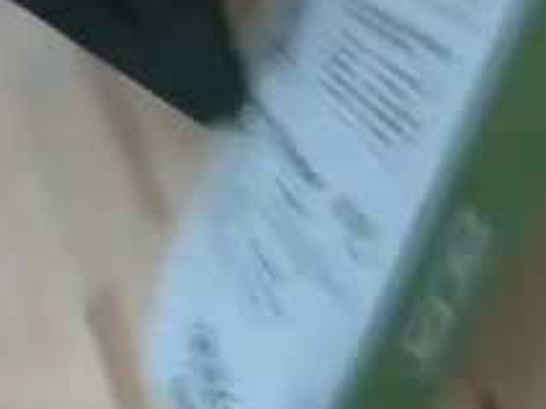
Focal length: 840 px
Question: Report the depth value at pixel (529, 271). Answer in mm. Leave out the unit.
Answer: 136

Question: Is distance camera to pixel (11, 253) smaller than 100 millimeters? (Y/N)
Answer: N

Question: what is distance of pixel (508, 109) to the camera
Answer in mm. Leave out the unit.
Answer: 117

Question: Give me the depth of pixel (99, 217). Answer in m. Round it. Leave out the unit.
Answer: 0.23

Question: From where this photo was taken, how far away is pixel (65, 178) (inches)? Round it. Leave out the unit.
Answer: 9

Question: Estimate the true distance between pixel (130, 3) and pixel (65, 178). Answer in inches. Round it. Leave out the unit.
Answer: 3

